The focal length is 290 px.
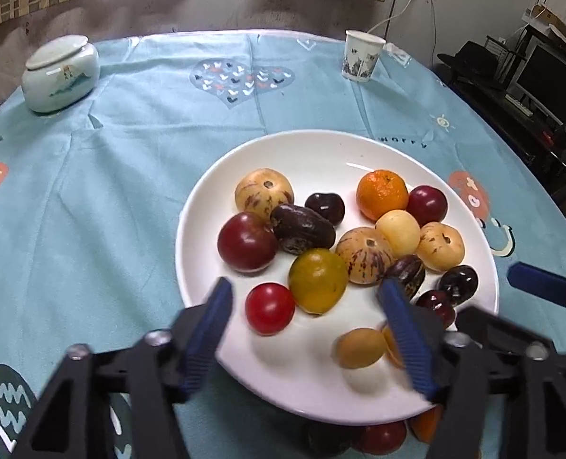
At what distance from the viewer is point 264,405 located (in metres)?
0.16

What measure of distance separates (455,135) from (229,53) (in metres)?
0.41

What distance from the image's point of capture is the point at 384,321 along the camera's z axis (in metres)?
0.20

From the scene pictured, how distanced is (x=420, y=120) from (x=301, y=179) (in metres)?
0.26

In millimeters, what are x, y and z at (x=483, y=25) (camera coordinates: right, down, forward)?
(971, -990, 905)

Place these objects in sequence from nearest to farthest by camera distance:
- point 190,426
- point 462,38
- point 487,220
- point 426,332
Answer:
point 426,332 → point 190,426 → point 487,220 → point 462,38

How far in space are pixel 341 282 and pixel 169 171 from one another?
0.621 ft

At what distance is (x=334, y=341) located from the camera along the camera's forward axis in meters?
0.18

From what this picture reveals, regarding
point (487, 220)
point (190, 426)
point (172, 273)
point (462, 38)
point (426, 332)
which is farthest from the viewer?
point (462, 38)

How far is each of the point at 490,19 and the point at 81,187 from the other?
1.68 meters

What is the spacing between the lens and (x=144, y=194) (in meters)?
0.24

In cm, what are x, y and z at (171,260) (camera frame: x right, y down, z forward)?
(-8.4, 2.4, 20.8)

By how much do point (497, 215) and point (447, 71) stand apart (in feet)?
3.87

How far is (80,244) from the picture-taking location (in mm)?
200

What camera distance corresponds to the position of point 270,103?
0.36m

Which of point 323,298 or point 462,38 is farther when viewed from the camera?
point 462,38

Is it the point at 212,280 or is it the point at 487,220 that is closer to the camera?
the point at 212,280

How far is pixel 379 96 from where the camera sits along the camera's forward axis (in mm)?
421

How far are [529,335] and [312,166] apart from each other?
230 mm

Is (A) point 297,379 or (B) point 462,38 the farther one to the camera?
(B) point 462,38

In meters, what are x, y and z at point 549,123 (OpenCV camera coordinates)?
(1.277, -0.486, 0.890)

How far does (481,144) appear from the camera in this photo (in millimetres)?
364

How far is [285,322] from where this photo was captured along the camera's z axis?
171 millimetres
